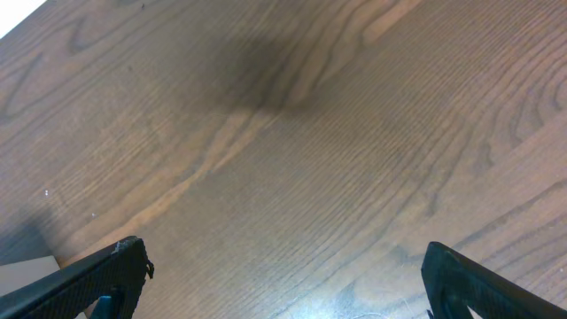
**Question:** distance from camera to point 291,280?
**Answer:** 29.5 centimeters

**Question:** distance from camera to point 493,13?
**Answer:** 30.5 centimeters

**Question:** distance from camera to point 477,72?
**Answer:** 29.9 centimeters

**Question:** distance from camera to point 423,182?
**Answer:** 29.0 centimeters

